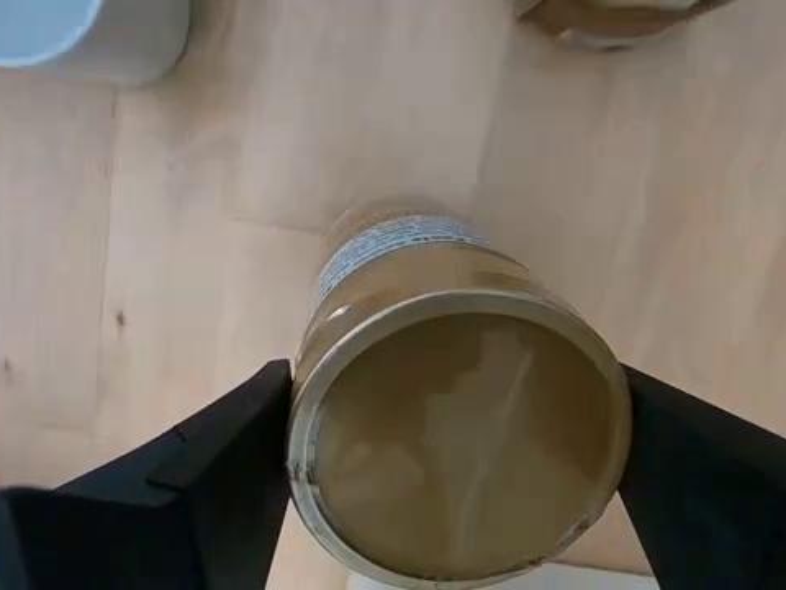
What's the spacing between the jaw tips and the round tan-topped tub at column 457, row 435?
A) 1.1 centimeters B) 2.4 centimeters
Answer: B
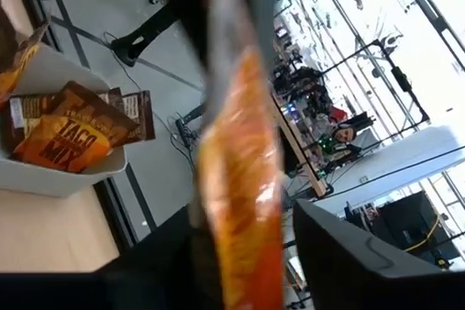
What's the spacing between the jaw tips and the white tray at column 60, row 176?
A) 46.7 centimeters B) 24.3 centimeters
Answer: B
